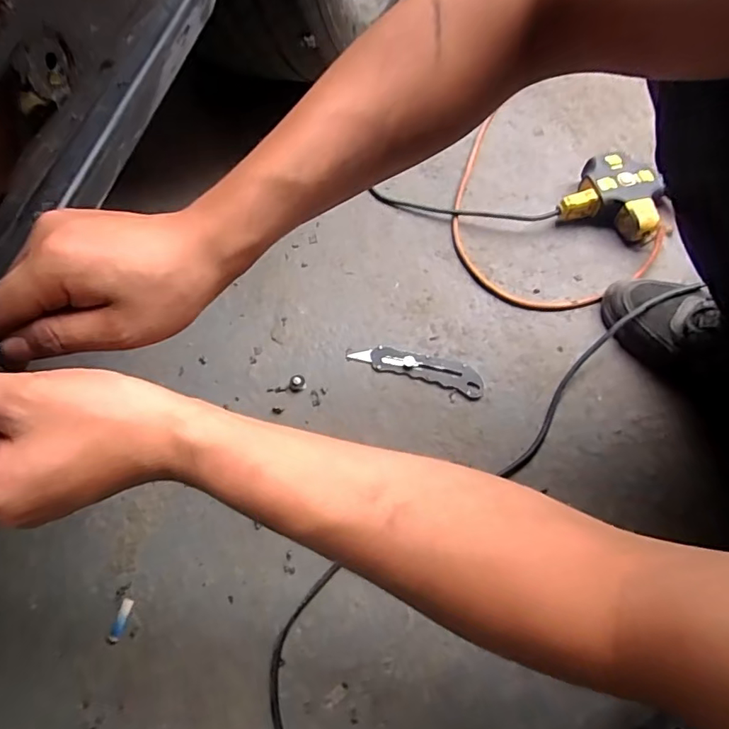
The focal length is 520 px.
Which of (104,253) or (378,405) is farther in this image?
(378,405)

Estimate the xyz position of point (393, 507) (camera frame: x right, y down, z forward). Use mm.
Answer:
(14, 68, 248)

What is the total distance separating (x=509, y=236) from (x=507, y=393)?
9.12 inches

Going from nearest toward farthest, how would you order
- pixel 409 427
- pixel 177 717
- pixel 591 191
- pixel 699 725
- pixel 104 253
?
1. pixel 699 725
2. pixel 104 253
3. pixel 177 717
4. pixel 409 427
5. pixel 591 191

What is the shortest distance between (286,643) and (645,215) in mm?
648

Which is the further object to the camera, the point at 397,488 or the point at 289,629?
the point at 289,629

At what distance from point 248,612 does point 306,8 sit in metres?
0.62

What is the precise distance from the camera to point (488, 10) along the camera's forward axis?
0.27 m

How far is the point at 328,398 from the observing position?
603 millimetres

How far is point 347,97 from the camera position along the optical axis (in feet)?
0.91

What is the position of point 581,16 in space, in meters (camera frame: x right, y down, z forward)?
(0.112, -0.180, 0.271)

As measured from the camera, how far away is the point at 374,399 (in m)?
0.60

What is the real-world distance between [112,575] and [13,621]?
0.316 feet

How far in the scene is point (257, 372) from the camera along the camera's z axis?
0.62 metres

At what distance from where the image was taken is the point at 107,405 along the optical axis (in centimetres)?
23.1

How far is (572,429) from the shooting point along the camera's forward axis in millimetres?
583

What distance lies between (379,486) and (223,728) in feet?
1.21

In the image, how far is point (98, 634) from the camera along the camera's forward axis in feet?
1.65

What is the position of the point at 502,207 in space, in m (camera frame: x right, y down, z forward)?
(0.192, -0.220, 0.730)

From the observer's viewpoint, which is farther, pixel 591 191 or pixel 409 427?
pixel 591 191

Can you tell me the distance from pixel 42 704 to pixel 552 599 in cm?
50.1

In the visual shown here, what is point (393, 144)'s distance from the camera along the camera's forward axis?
0.29 meters

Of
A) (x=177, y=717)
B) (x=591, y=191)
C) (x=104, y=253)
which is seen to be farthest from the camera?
(x=591, y=191)
